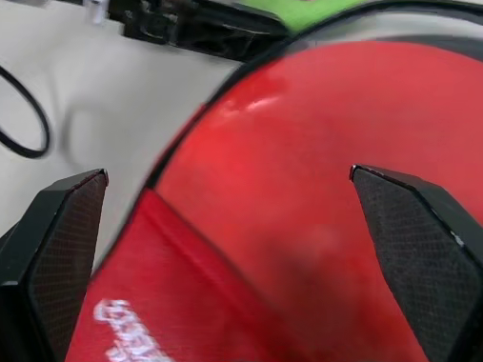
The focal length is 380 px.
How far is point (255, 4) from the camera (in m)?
0.233
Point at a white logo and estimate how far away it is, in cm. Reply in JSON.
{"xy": [134, 352], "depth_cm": 12.6}
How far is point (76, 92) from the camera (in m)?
0.260
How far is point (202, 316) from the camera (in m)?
0.128
